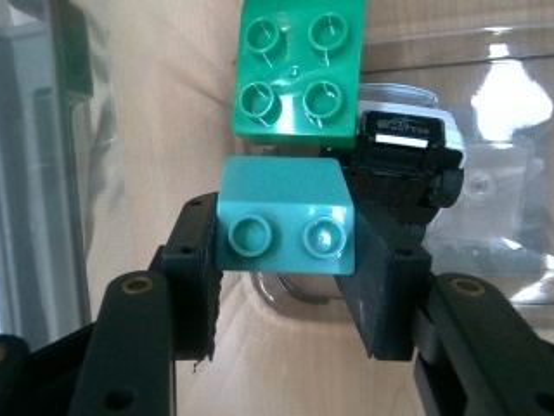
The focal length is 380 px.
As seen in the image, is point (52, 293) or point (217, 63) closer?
point (52, 293)

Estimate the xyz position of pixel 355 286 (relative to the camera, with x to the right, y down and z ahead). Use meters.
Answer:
(0.019, 0.019, 0.094)

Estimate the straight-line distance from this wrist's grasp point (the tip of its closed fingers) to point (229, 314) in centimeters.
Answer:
8.6

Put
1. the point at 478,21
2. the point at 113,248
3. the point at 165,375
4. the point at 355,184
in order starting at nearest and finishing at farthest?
the point at 165,375
the point at 355,184
the point at 478,21
the point at 113,248

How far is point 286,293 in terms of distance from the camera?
0.178m

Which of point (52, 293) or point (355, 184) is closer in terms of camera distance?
point (52, 293)

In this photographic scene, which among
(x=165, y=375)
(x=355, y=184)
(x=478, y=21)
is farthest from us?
(x=478, y=21)

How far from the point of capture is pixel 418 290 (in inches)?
3.05

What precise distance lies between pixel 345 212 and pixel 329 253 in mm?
11

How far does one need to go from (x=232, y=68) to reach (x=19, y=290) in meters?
0.130

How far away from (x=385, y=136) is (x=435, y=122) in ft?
0.050

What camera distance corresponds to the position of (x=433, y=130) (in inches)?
4.45

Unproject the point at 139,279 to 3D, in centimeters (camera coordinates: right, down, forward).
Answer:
(-2.6, 1.4, 7.0)

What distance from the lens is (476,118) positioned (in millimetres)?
160

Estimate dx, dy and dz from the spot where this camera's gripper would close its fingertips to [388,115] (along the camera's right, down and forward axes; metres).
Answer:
(0.035, -0.034, 0.003)

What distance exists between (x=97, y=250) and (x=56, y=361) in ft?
0.447

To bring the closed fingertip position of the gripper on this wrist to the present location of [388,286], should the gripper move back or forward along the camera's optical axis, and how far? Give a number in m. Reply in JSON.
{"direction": "back", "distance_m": 0.035}

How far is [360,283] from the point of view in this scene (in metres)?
0.091

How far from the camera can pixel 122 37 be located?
170 mm

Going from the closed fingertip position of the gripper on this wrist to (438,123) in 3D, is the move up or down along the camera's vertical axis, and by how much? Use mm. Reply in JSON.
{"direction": "up", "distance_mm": 31}

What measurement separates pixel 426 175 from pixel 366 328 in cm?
5.6

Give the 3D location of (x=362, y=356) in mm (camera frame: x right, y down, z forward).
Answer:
(39, 69, 179)

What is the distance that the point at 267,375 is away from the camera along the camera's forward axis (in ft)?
0.604

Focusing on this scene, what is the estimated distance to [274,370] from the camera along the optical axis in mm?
184

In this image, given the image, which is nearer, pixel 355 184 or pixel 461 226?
pixel 355 184

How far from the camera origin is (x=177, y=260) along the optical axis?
0.073 metres
